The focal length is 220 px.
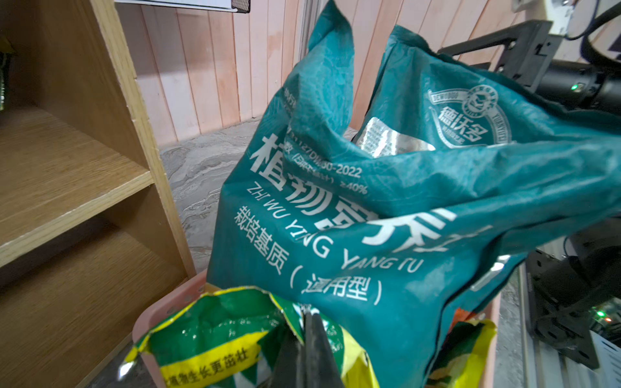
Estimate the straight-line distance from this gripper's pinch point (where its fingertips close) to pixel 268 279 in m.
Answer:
0.03

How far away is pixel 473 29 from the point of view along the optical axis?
520mm

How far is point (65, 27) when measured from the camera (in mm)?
127

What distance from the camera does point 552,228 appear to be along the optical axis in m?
0.10

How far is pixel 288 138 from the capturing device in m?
0.11

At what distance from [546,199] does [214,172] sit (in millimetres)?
460

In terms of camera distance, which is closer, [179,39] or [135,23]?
[135,23]

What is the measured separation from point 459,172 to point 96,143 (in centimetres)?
25.9

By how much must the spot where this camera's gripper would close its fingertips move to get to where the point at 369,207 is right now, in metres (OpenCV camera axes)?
(0.028, -0.047, 0.001)

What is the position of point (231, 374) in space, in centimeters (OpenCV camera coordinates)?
(-2.7, 6.0, 8.0)

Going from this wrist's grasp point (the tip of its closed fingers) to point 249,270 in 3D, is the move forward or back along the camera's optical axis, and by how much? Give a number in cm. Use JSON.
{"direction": "forward", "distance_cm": 2.4}

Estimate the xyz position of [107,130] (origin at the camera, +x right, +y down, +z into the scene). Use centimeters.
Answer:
(-15.1, -5.0, 16.7)

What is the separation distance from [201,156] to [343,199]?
448mm

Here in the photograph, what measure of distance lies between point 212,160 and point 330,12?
418mm

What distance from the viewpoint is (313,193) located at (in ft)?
0.39

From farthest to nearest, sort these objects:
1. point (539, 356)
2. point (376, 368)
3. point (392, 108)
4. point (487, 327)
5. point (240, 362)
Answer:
point (539, 356)
point (392, 108)
point (487, 327)
point (376, 368)
point (240, 362)

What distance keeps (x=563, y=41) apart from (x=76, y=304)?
54.4 centimetres

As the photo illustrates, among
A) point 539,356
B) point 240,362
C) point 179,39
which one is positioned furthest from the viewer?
point 179,39

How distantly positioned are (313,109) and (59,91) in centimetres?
21.7

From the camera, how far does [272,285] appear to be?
106 mm

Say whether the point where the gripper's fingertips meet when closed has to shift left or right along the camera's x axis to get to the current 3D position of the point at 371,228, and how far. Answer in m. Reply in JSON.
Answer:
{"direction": "right", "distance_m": 0.028}

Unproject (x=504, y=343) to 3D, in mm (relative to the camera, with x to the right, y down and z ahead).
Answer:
(273, 185, 297)

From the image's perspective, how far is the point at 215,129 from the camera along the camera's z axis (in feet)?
1.96

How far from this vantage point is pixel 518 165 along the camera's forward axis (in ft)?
0.29

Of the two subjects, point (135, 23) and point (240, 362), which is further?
point (135, 23)

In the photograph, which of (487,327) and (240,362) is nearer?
(240,362)

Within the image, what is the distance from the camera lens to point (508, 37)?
21.7 cm
